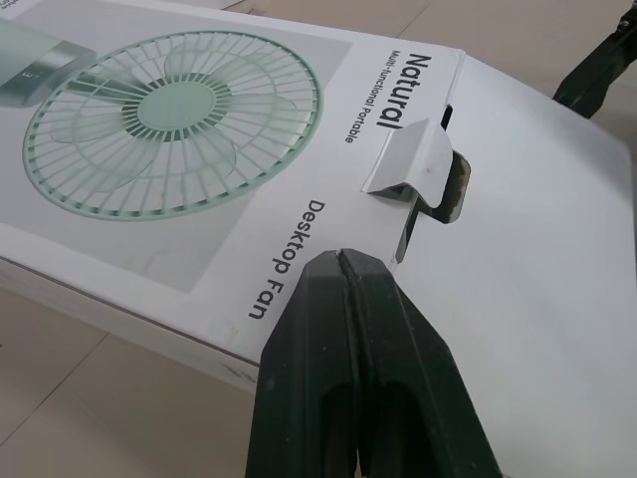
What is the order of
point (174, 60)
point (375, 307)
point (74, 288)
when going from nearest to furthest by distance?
point (375, 307), point (74, 288), point (174, 60)

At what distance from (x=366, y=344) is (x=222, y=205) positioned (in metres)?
0.070

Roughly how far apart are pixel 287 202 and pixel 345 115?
43 millimetres

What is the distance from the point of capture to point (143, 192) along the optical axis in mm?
119

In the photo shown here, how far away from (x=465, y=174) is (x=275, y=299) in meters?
0.076

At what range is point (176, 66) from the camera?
152 mm

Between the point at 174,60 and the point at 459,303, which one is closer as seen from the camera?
the point at 459,303

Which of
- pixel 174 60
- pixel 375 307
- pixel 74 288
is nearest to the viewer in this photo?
pixel 375 307

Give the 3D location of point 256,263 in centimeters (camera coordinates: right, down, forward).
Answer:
(-1.7, 0.6, 10.4)

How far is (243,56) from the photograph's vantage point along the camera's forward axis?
0.507ft

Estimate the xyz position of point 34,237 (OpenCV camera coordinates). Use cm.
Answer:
(-8.3, -0.1, 11.2)

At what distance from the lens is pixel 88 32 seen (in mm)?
167

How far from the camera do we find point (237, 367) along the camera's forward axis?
9.8cm

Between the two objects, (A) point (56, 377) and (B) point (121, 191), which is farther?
(A) point (56, 377)

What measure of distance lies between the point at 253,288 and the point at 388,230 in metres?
0.040

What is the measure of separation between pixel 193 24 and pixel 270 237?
4.63 inches

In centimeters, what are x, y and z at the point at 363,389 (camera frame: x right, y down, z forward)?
(0.7, 2.3, 6.0)

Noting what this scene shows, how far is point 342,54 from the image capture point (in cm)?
15.5

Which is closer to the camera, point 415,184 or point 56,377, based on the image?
point 415,184

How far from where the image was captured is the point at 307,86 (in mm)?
145

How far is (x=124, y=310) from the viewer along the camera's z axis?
0.100m

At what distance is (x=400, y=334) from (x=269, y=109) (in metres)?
0.102

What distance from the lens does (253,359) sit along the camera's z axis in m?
0.089
